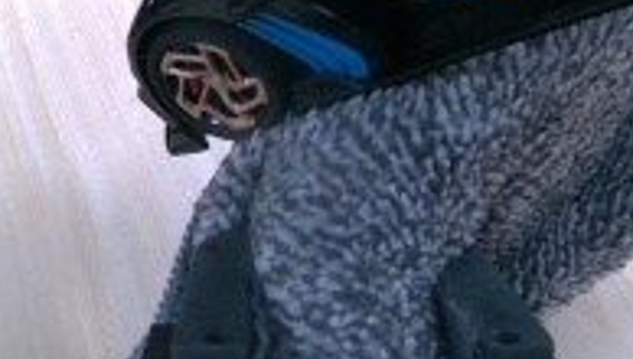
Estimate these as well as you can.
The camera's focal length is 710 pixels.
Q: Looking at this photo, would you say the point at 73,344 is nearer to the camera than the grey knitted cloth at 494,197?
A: no
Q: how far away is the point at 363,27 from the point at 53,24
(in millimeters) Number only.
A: 216
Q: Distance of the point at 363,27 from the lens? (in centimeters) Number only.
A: 9.5
